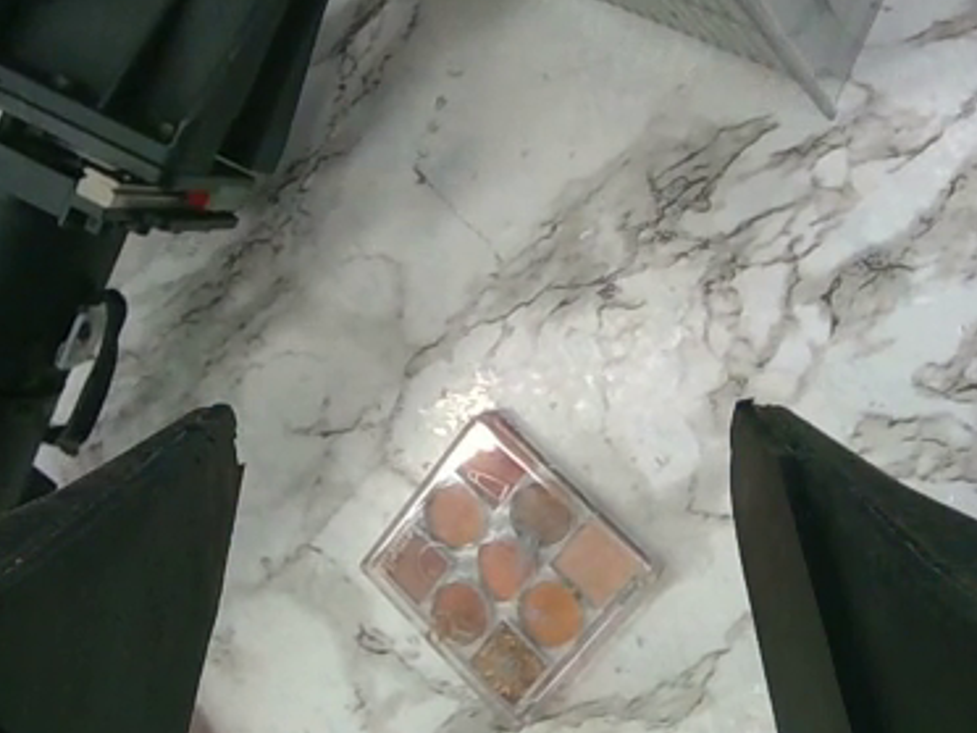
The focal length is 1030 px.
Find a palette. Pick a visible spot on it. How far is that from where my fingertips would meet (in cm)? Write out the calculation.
Where the fingertips would meet: pixel (487, 437), depth ≈ 14.9 cm
Palette: pixel (500, 558), depth ≈ 31.1 cm
Ahead = object depth - fingertip depth = 31.1 - 14.9 = 16.2 cm
Right of the fingertips ≈ -0.3 cm
Down from the fingertips ≈ 5.8 cm
Straight-line distance = sqrt(ahead^2 + right^2 + down^2) = sqrt(16.2^2 + (-0.3)^2 + 5.8^2) = 17.2 cm
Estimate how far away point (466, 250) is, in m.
0.322
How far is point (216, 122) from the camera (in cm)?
26.3
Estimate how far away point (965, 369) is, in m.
0.264
